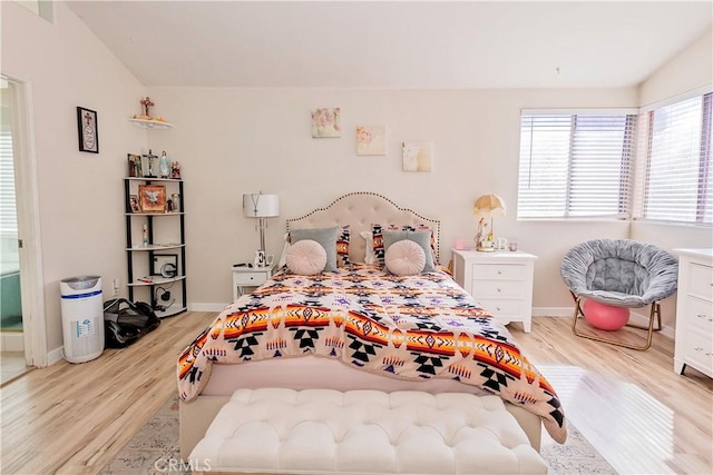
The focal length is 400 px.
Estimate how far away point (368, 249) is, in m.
3.988
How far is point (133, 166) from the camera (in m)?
3.984
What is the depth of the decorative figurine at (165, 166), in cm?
410.5
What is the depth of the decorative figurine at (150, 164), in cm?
412.5
